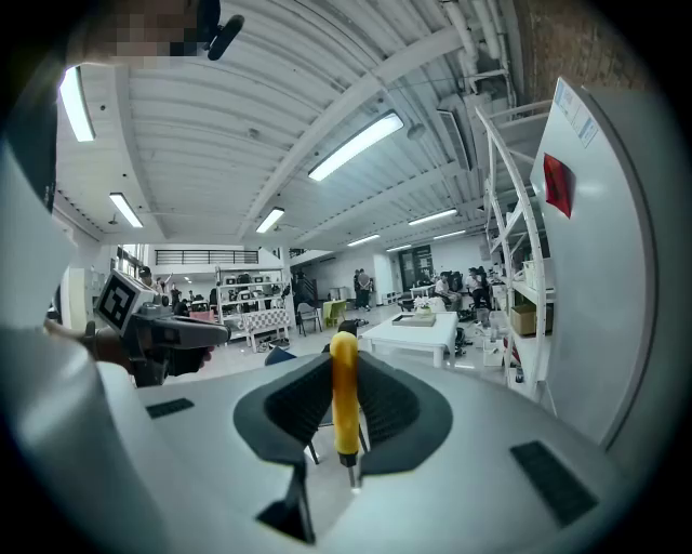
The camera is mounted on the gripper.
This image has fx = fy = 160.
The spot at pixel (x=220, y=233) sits 360 cm from the camera.
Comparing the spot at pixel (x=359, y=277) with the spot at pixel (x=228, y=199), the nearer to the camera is the spot at pixel (x=228, y=199).
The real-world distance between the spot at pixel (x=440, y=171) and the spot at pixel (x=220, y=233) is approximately 504 cm.
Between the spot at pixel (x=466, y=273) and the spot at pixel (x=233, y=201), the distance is 633 cm.
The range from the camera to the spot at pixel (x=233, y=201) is 252 cm.
